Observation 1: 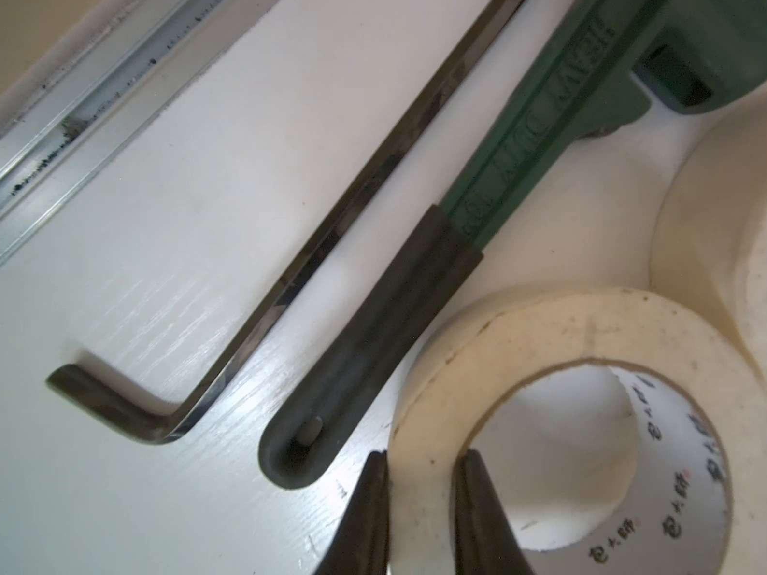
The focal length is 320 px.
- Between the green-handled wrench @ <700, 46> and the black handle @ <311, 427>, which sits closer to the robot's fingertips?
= black handle
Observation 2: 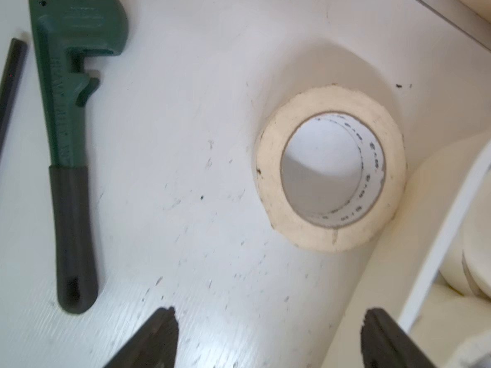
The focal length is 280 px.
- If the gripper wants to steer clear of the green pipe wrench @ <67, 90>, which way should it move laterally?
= right
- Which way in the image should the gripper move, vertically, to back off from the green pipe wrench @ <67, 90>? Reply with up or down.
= down
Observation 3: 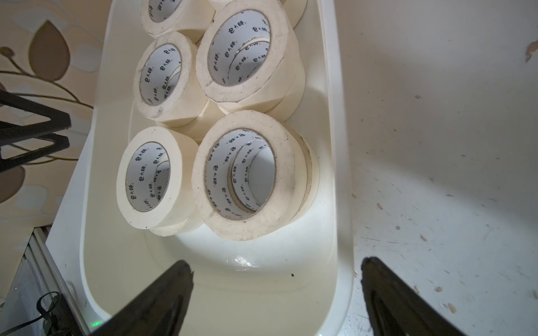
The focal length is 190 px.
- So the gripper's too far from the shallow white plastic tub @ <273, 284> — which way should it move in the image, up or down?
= down
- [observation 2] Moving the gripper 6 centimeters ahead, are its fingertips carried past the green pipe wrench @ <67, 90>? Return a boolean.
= False
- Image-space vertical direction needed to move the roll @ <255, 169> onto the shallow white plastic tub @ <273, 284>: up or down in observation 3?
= down
